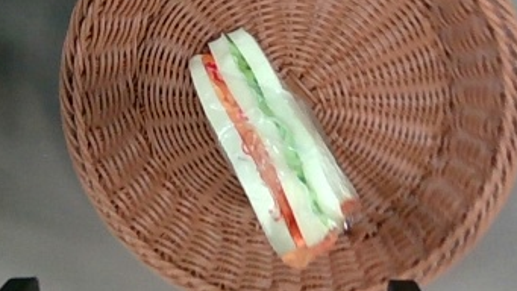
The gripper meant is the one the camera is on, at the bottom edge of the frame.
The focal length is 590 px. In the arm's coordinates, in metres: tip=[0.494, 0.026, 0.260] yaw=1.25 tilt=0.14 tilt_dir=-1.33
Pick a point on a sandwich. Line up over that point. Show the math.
Sandwich: at (273, 150)
Where the gripper would land: (276, 111)
Offset right in the picture ≈ 0.000 m
Offset up in the picture ≈ -0.018 m
Picture right, in the arm's axes = (cos(yaw), sin(yaw)) = (cos(1.25), sin(1.25)) = (0.315, 0.949)
Picture up, in the arm's axes = (-sin(yaw), cos(yaw)) = (-0.949, 0.315)
Move = offset right * picture right + offset up * picture up = 0.000 * (0.315, 0.949) + (-0.018) * (-0.949, 0.315) = (0.017, -0.006) m
New position = tip + move = (0.494, 0.026) + (0.017, -0.006) = (0.511, 0.020) m
Distance to move = sqrt(0.017^2 + (-0.006)^2) = 0.018 m
Lined up before moving (within 0.02 m)? 0.018 < 0.02, so yes
